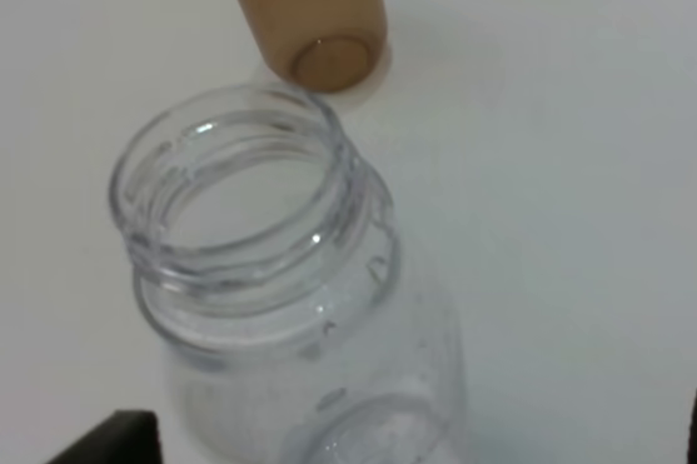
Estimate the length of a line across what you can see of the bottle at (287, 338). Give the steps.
Physical size ≈ 10.7 cm
Edge pixels: (170, 383), (438, 283)
Size in pixels = √((438 - 170)² + (383 - 283)²) = 286 px
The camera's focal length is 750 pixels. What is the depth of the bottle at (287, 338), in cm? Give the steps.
Depth = focal length × physical size / size in pixels = 750 × 10.7 / 286 = 28.1 cm
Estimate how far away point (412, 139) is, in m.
0.34
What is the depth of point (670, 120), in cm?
31.0
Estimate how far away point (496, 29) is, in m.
0.37
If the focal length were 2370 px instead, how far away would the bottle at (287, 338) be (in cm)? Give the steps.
Depth = focal length × physical size / size in pixels = 2370 × 10.7 / 286 = 88.7 cm
